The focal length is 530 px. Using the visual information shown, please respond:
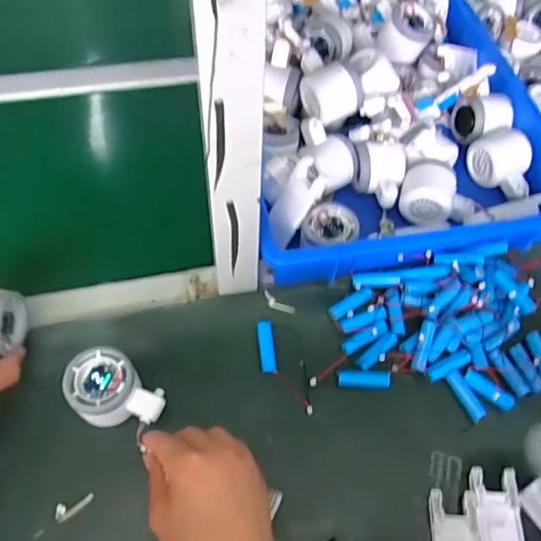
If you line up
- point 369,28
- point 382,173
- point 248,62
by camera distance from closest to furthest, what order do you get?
point 248,62 < point 382,173 < point 369,28

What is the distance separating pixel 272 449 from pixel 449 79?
0.498 m

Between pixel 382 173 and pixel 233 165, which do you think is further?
pixel 382 173

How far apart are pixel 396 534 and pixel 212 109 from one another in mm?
365

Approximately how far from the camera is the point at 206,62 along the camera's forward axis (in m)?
0.308

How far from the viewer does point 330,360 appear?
0.526 metres

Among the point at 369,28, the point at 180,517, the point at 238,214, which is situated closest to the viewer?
the point at 180,517

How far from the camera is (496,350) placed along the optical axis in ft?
1.707

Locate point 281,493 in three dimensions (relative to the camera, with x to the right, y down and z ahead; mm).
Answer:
(10, 192, 453)

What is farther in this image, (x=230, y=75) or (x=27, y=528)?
(x=27, y=528)

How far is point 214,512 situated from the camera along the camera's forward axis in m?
0.363

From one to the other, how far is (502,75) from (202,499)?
0.613 metres

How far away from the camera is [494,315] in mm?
530

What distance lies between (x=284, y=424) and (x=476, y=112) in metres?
0.441

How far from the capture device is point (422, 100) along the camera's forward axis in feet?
2.164

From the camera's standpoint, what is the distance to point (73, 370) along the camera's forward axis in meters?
0.458

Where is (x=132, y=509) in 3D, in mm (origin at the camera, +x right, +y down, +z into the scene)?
(-119, 206, 456)

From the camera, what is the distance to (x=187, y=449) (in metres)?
0.394

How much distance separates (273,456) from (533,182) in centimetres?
43.5

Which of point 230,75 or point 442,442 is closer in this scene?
point 230,75

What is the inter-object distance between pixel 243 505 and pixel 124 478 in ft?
0.485

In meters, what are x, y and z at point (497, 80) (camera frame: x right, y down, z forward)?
(0.292, -0.244, 0.677)

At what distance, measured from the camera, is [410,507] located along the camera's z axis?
453 mm
